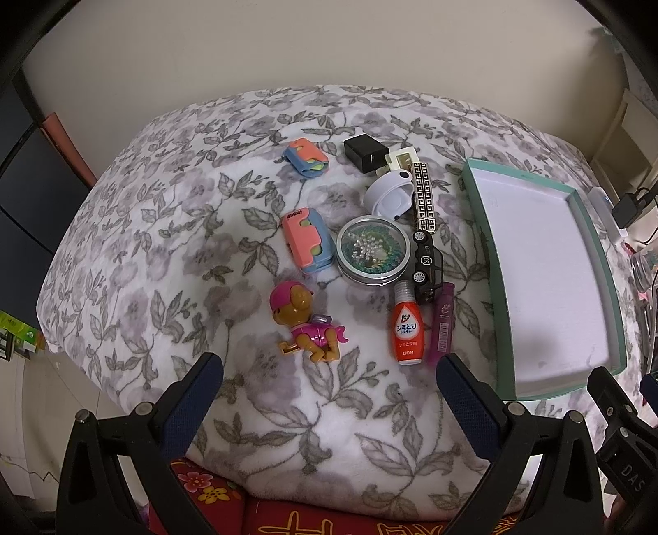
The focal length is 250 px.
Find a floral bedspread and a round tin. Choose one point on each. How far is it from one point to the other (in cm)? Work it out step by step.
Floral bedspread: pixel (172, 257), depth ≈ 28.2 cm
Round tin: pixel (373, 247), depth ≈ 22.7 cm
Difference in the image plane ≈ 24.3 cm
Depth difference = 28.2 - 22.7 = 5.5 cm
Distance = √(difference in the image plane² + depth difference²) = √(24.3² + 5.5²) = 24.9 cm
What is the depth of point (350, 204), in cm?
28.6
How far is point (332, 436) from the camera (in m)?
0.186
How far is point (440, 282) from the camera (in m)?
0.203
